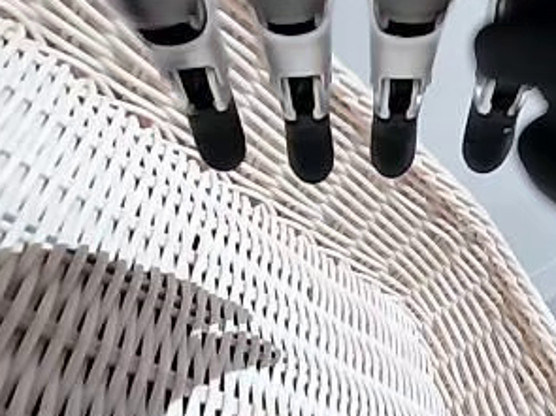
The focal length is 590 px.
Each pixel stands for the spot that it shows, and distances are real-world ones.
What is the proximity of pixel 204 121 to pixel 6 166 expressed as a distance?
0.212 ft

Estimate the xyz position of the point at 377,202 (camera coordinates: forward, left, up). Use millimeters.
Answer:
(283, -48, 2)

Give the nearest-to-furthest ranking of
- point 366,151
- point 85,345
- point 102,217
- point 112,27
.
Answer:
1. point 85,345
2. point 102,217
3. point 112,27
4. point 366,151

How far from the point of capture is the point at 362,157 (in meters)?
0.272

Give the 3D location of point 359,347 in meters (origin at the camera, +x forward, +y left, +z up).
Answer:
(0.240, -0.034, -0.059)

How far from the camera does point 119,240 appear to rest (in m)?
0.183

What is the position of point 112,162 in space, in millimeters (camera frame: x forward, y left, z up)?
(206, 55, 14)

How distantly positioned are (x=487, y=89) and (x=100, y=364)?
0.112 meters

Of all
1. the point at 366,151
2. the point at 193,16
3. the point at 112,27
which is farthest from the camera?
the point at 366,151

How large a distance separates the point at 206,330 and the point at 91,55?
112 mm

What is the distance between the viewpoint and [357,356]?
0.232m

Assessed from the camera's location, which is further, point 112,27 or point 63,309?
point 112,27

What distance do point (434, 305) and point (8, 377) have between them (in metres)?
0.222

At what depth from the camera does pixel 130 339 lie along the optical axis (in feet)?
0.514

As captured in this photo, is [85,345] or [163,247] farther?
[163,247]

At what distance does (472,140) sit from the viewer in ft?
0.505

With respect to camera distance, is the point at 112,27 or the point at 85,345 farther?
the point at 112,27

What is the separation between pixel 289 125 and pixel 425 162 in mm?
146

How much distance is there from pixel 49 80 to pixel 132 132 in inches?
1.23

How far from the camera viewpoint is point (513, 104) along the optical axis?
0.139 metres

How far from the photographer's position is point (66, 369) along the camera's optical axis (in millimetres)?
136

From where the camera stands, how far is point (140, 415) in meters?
0.141

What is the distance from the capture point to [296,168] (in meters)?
0.160
